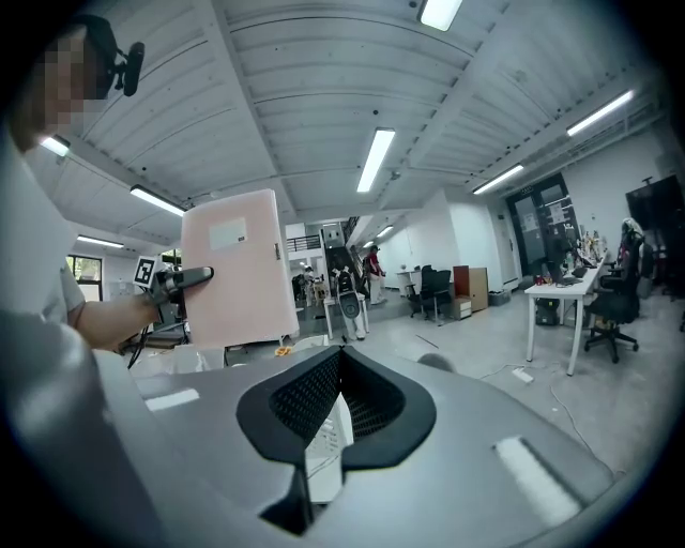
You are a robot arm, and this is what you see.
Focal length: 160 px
- camera range to pixel (280, 209): 346 cm
- pixel (259, 147) to pixel (407, 352) dist: 316 cm
- spatial distance pixel (483, 289) to pixel (280, 209): 478 cm
- viewer distance to pixel (474, 260): 300 cm
- range pixel (475, 290) to pixel (474, 260): 70 cm
- farther from lens, pixel (259, 147) or pixel (483, 289): pixel (483, 289)
- viewer distance to pixel (428, 206): 365 cm
